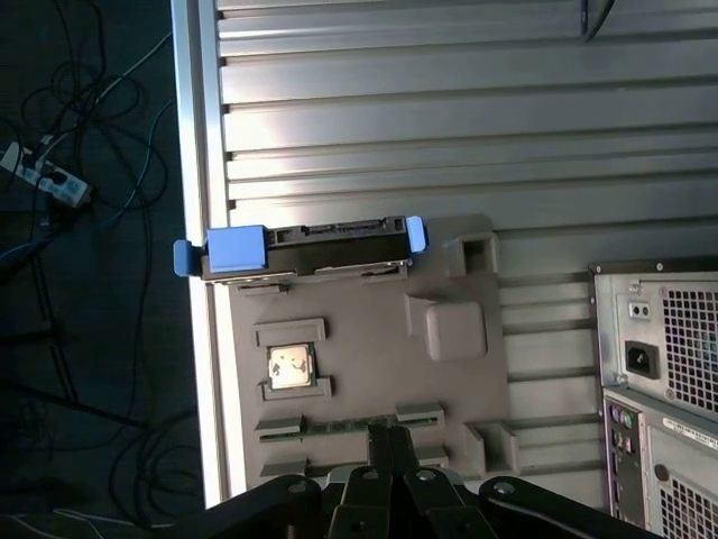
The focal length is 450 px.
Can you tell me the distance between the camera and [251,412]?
36.0 centimetres

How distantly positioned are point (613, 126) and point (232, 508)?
0.409 meters

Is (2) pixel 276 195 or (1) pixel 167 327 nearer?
(2) pixel 276 195

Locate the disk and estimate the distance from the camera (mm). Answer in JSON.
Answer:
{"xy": [302, 247], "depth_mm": 212}

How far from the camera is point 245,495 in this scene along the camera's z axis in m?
0.102

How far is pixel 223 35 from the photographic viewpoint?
36.8cm

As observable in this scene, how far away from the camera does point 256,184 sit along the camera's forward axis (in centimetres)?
36.7

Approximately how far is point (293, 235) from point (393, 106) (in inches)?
8.17

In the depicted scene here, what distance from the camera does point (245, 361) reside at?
1.177 ft

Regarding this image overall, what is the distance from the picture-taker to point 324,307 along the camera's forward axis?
1.182 feet

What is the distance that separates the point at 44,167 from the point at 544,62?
124.9 cm

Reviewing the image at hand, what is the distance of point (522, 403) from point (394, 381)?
0.110m

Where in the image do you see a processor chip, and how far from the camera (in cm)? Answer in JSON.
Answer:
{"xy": [291, 366], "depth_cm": 35.1}

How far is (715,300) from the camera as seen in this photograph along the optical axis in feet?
0.855

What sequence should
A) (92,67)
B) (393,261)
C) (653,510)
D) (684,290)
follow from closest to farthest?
1. (393,261)
2. (684,290)
3. (653,510)
4. (92,67)

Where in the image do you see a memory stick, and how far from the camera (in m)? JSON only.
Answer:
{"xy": [336, 426], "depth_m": 0.349}

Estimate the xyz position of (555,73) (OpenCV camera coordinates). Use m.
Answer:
(0.167, -0.171, 0.373)

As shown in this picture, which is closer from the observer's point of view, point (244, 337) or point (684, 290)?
point (684, 290)

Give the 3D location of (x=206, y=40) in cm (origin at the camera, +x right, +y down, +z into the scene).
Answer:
(-12.7, -19.5, 36.6)

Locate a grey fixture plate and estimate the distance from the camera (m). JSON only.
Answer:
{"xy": [359, 337], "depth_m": 0.361}

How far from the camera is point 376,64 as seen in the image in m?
0.370
